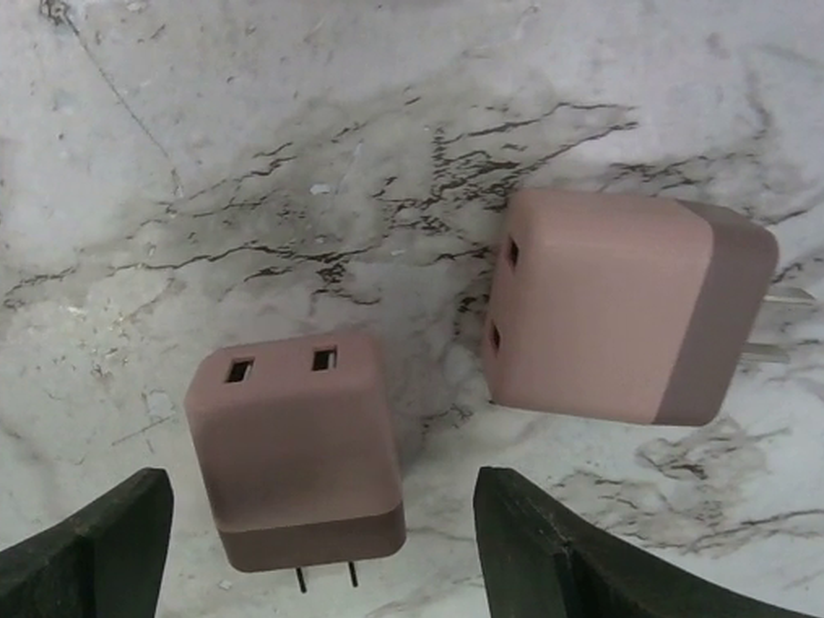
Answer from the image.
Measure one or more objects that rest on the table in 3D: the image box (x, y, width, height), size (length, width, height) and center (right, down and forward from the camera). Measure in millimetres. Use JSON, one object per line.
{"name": "pink usb wall charger", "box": [185, 332, 221, 257], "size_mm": [44, 39, 28], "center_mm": [-24, 30, 152]}

